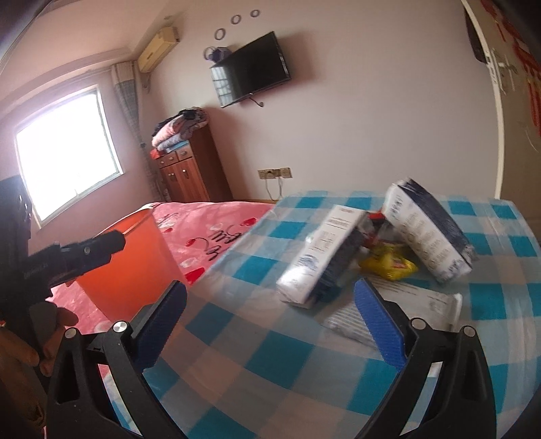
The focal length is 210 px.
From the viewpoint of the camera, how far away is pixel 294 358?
176mm

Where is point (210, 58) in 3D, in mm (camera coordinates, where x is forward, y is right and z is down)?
(1355, -551, -1465)

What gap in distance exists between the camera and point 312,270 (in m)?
0.224

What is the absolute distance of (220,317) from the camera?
0.249 m

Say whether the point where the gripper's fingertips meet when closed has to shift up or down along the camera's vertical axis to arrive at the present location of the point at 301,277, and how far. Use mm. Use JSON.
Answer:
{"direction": "down", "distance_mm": 25}

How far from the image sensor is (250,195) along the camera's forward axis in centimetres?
210.9

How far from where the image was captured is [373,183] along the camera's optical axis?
4.368 feet

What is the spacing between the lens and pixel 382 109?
3.328ft

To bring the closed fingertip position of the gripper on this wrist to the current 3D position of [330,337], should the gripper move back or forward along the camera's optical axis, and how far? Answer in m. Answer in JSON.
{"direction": "forward", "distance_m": 0.057}

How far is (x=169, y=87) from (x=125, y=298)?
2621 millimetres

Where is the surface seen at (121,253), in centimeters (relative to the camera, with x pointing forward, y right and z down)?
(22.6, -20.5, 4.0)

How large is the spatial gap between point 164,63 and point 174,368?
113.53 inches

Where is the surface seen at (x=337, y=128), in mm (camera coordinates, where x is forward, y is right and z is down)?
(1265, 441, -650)

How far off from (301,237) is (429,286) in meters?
0.224

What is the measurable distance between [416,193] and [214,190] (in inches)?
80.97

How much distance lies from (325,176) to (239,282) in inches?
54.35

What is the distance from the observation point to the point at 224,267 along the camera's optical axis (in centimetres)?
34.2

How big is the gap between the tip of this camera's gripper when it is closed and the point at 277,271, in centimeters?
17.4

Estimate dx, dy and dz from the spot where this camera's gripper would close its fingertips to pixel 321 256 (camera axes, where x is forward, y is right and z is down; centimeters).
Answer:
(9.7, 5.3, 0.0)

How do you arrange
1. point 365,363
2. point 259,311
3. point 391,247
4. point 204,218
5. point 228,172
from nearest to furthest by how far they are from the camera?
1. point 365,363
2. point 391,247
3. point 259,311
4. point 204,218
5. point 228,172

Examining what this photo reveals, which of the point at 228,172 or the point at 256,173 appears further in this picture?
the point at 228,172

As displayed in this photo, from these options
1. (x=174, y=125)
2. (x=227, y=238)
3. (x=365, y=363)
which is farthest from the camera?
(x=174, y=125)

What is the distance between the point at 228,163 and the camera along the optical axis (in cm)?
203.9

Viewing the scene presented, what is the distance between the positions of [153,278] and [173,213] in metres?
0.846

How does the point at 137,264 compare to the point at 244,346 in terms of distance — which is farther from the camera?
the point at 137,264

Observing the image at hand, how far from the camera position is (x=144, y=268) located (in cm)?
26.1
